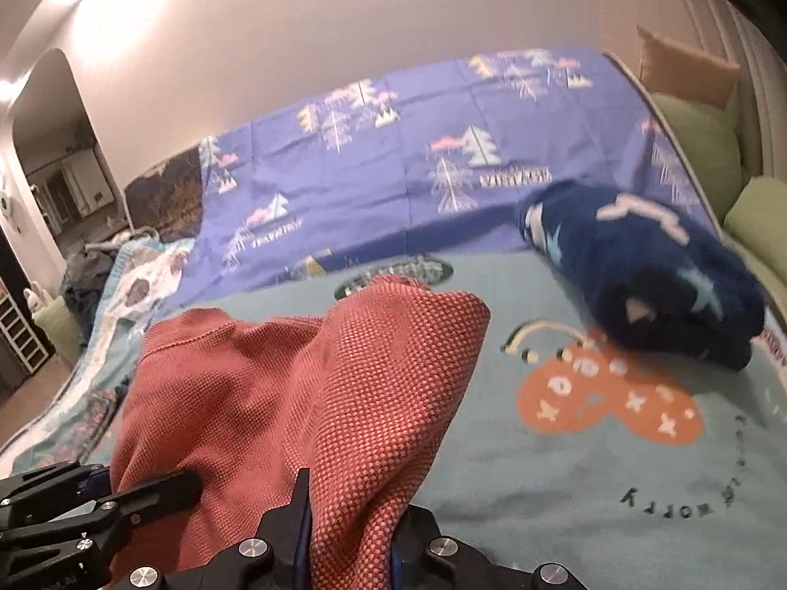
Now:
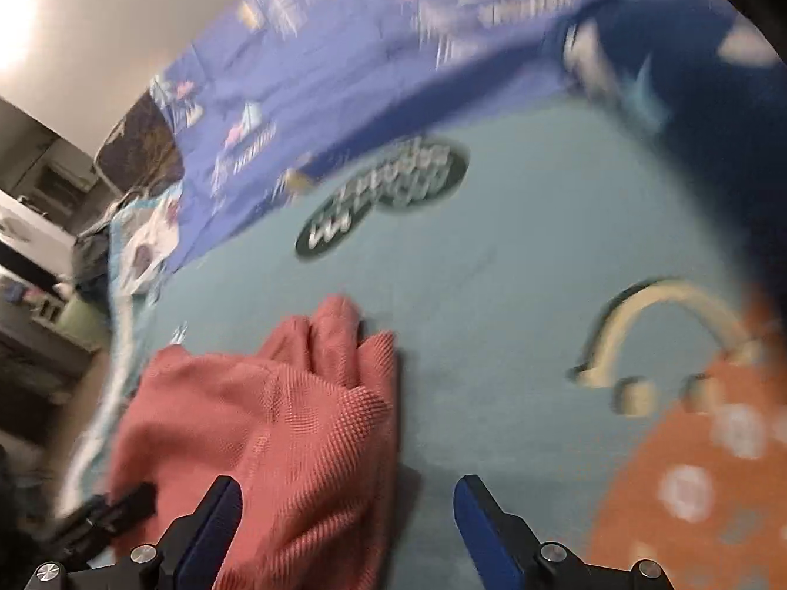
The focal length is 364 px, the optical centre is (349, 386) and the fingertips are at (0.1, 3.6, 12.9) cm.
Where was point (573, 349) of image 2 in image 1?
[501, 340]
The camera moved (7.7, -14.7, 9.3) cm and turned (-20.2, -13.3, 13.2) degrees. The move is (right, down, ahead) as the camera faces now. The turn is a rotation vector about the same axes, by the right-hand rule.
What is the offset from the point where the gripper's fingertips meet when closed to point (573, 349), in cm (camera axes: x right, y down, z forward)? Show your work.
Match in image 1: (501, 340)
Lens distortion: large, but it mostly cancels out here
Without the rotation = (501, 340) rotated by (20.2, 13.3, -13.2) degrees = (609, 121)
Shift in y = 121 - 349 = -228 px
Pixels from centre = 121 - 386 = -265 px
Depth = (focal length * move down - pixels from centre * move ahead) / shift = (364 * (-14.7) - (-265) * 9.3) / (-228) = (-5350.8 - (-2464.5)) / (-228) = -2886.3 / (-228) = 12.7 cm
Right of the camera: about 9.1 cm
Down from the camera: about -1.5 cm
Offset = (right, down, depth) - fingertips = (9.1, -1.5, 12.7) - (0.1, 3.6, 12.9) = (9.0, -5.1, -0.2) cm
If I closed now, would that point be between the fingertips? no
